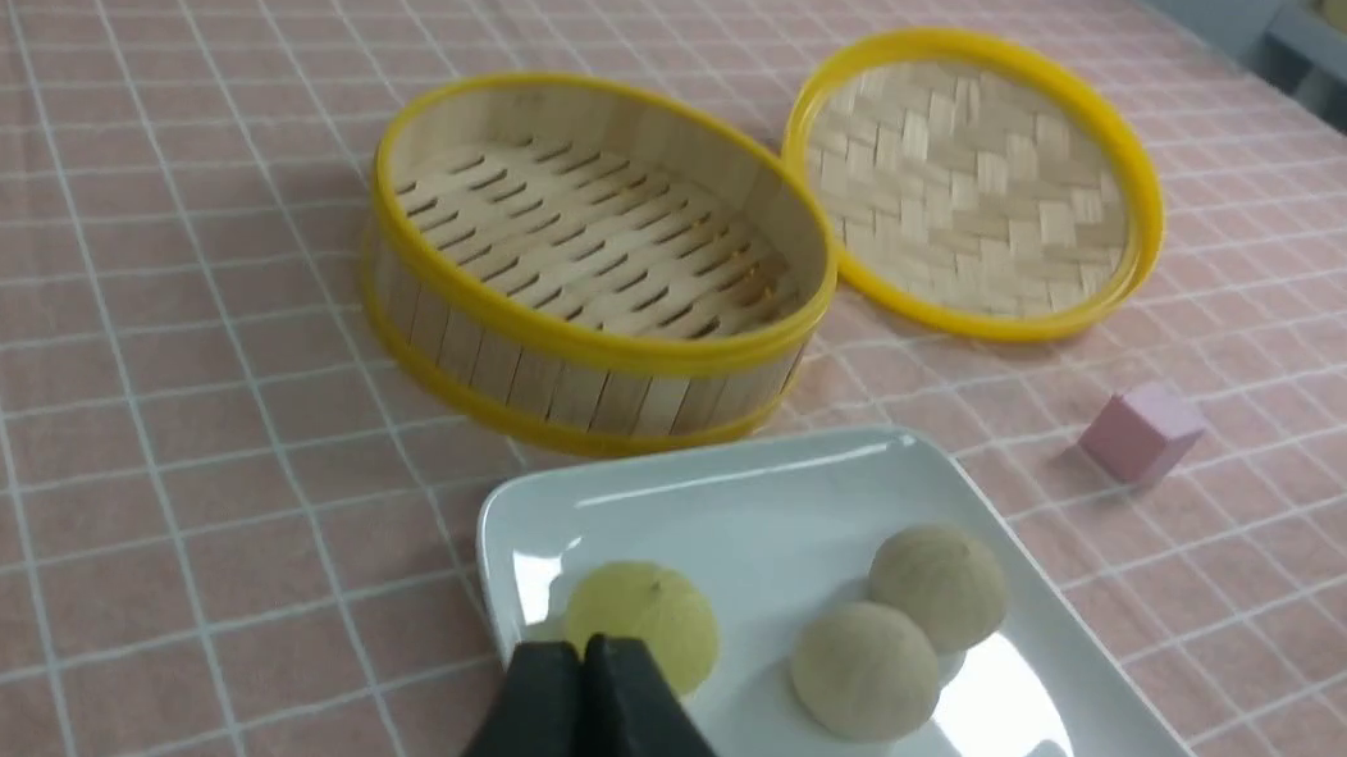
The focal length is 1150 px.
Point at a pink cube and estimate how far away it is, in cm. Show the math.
Location: (1145, 432)
Edge pixels: (1108, 469), (1175, 396)
Apparent size = √((1175 - 1108)² + (469 - 396)²) = 99 px
True size ≈ 4.9 cm
Distance = focal length × true size / apparent size = 1150 × 4.9 / 99 = 56.9 cm
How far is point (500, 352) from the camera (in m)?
0.470
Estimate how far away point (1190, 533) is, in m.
0.566
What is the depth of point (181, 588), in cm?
41.2
